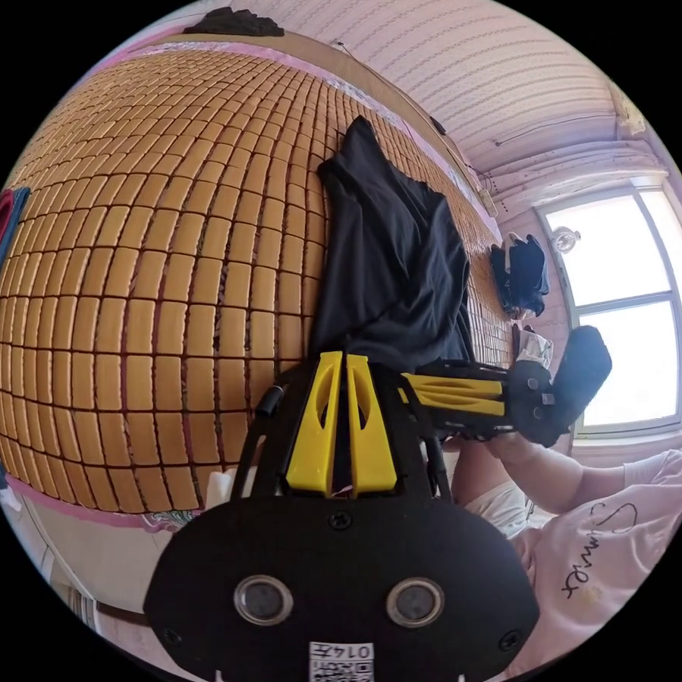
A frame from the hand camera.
Q1. For the surface at (404,253) and the surface at (354,302), which is farther from the camera?
A1. Between the surface at (404,253) and the surface at (354,302), the one lying at greater depth is the surface at (404,253).

Q2. i need the depth for the surface at (478,472)
Give it in centimeters. Round it.
A2. The range from the camera to the surface at (478,472) is 41 cm.

Q3. How far apart are the surface at (173,432) and the surface at (354,302) in real space, point to point? Give it in centimeters. Round it.
A3. distance from the surface at (173,432) to the surface at (354,302) is roughly 20 cm

Q4. Tell me how far into the scene the surface at (260,269) sits, measured from the camera. Give it in centimeters. Round it.
A4. The depth of the surface at (260,269) is 18 cm.

